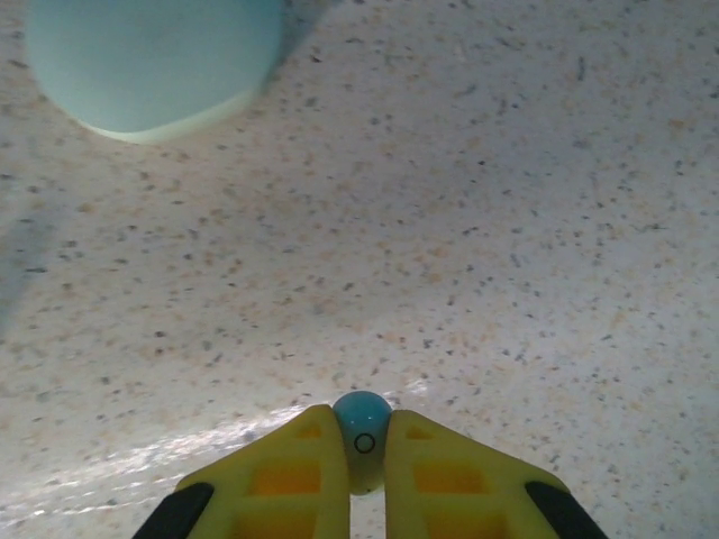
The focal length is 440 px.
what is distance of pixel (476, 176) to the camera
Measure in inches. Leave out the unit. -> 5.9
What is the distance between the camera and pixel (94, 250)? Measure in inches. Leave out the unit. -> 5.0
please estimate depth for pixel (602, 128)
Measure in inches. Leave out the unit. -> 6.2
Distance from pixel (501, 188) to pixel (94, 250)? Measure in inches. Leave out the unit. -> 5.1
